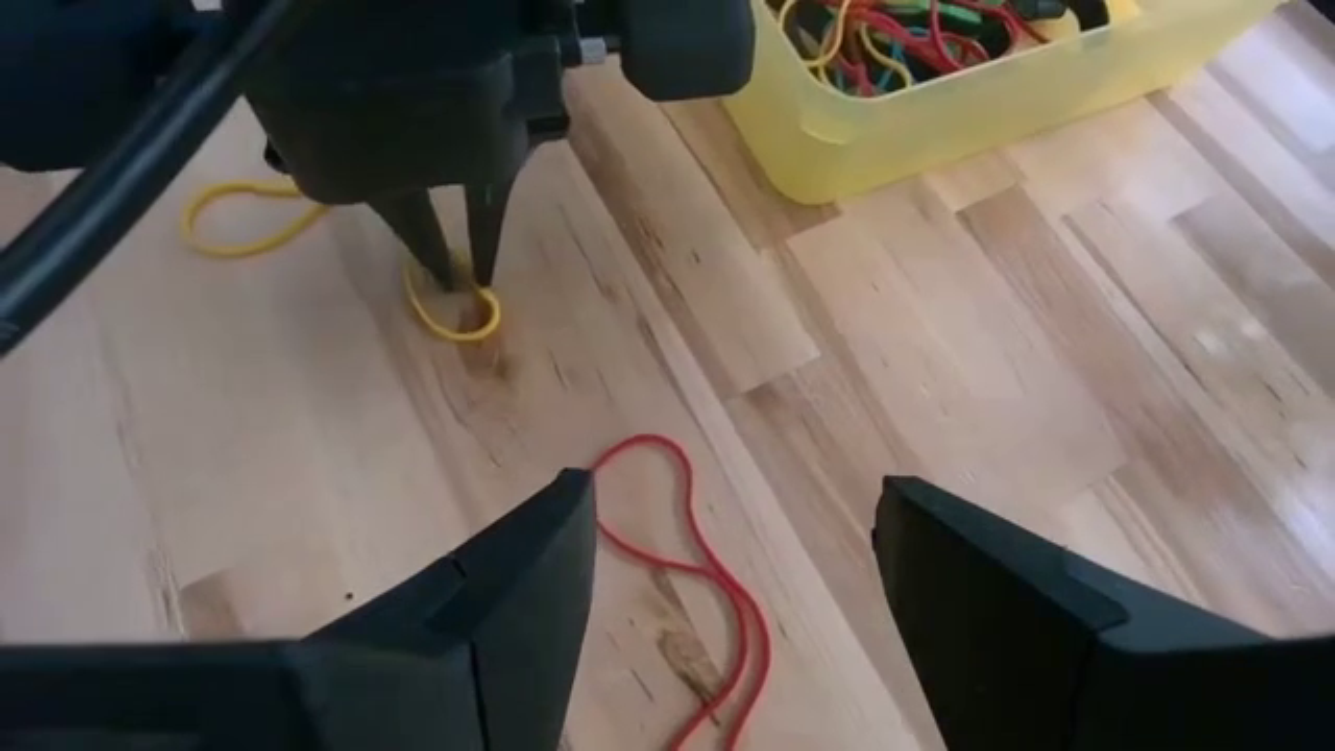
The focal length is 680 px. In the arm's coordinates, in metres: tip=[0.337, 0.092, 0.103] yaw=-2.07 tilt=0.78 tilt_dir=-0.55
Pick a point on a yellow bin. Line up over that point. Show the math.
Yellow bin: at (837, 144)
Where the gripper would land: (695, 581)
Error right in the image ≈ 0.047 m
Error up in the image ≈ 0.139 m
Image right, in the arm's axes = (cos(yaw), sin(yaw)) = (cos(-2.07), sin(-2.07)) = (-0.479, -0.878)
Image up, in the arm's axes = (-sin(yaw), cos(yaw)) = (0.878, -0.479)
Move = error right * image right + error up * image up = 0.047 * (-0.479, -0.878) + 0.139 * (0.878, -0.479) = (0.100, -0.108) m
Goal = tip + move = (0.337, 0.092) + (0.100, -0.108) = (0.437, -0.016) m
Distance to move = sqrt(0.100^2 + (-0.108)^2) = 0.147 m
Lined up to begin with (within 0.02 m)? 0.147 >= 0.02, so no
